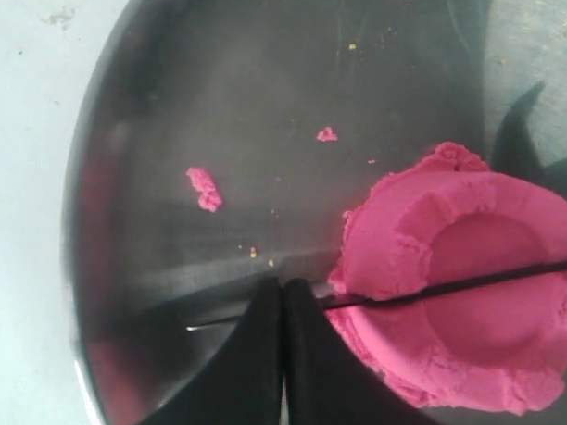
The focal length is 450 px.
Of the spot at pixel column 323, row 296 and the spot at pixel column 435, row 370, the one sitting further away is the spot at pixel column 323, row 296.
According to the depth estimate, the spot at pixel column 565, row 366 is 4.9 inches from the camera.
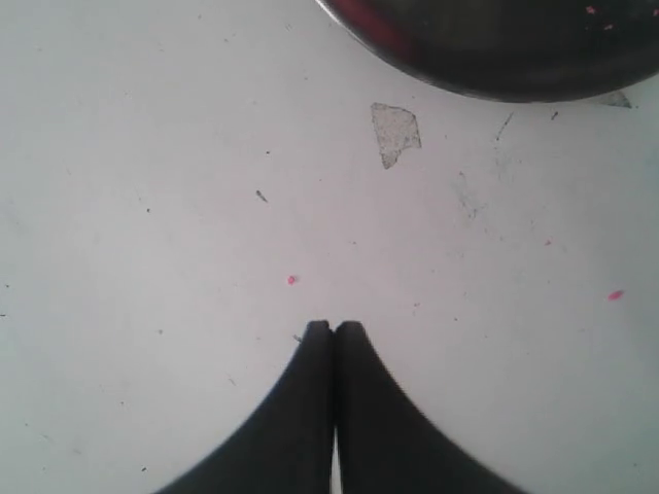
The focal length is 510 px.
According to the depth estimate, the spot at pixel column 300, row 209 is 10.0 inches from the camera.
